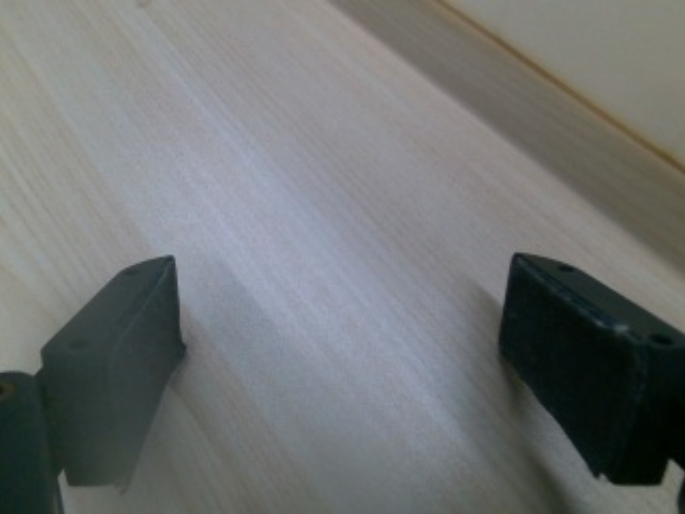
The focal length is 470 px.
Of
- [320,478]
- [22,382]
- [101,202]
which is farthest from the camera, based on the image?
[101,202]

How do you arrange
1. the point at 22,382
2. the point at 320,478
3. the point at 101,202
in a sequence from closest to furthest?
the point at 22,382
the point at 320,478
the point at 101,202

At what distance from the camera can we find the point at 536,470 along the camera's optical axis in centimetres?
9.7

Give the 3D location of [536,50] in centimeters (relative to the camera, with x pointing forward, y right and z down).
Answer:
(13.8, 5.5, -5.9)

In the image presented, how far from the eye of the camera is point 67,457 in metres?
0.060

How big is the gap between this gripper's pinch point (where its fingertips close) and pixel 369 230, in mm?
16

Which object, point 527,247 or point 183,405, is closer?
point 183,405

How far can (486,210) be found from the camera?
4.81 inches

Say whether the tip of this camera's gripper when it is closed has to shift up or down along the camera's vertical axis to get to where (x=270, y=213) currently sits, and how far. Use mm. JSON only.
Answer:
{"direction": "up", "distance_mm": 18}

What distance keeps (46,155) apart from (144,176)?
31 millimetres

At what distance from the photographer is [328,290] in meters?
0.111

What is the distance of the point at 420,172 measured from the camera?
0.414ft

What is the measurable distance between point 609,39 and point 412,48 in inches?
2.05

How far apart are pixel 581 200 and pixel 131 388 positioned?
0.376ft

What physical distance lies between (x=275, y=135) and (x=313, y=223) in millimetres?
30

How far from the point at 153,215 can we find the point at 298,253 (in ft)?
0.130

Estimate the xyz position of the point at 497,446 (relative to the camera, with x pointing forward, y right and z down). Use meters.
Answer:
(0.098, 0.032, 0.039)

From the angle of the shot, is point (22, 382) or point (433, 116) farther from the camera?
point (433, 116)

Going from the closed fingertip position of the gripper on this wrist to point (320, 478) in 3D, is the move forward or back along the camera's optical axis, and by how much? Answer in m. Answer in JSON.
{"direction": "back", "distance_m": 0.019}

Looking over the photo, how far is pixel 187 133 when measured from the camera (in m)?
0.128

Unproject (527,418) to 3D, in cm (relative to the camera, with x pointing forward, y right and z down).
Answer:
(10.1, 3.9, 3.4)

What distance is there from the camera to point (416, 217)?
4.73 inches

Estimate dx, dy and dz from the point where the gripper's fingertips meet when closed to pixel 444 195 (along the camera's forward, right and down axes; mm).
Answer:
(11, 28, -22)

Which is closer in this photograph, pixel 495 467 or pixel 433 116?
pixel 495 467

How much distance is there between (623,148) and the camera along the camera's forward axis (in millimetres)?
133

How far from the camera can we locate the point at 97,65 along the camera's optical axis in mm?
139

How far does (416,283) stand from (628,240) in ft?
0.178
